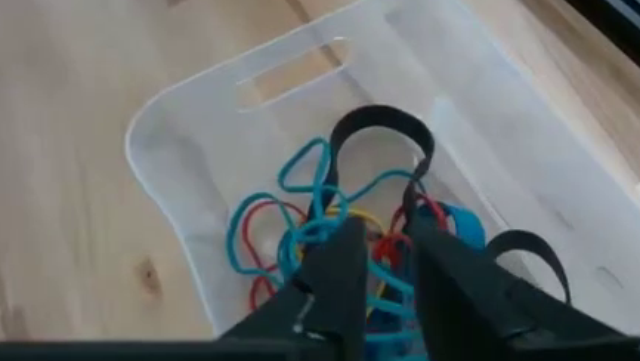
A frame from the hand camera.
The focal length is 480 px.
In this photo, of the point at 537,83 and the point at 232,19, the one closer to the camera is the point at 537,83.
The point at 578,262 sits 21.2 centimeters from the camera.
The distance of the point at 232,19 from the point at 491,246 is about 21.0 centimeters.
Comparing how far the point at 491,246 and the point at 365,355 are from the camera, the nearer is the point at 365,355.
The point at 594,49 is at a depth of 25.6 centimeters.
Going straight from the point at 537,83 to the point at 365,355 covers 17.3 centimeters.
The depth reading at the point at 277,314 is 6.6 centimeters.
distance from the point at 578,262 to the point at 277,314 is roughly 19.1 centimeters
